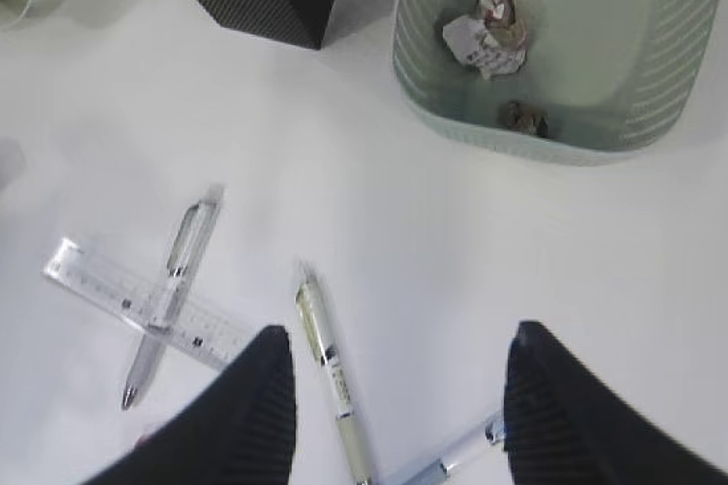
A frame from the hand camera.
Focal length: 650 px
**Question:** Left or right of the claw is the ruler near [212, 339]?
**Answer:** left

**Question:** how much further forward from the jaw tips to the ruler
(in cm) Leave out the unit.
**Answer:** 23.9

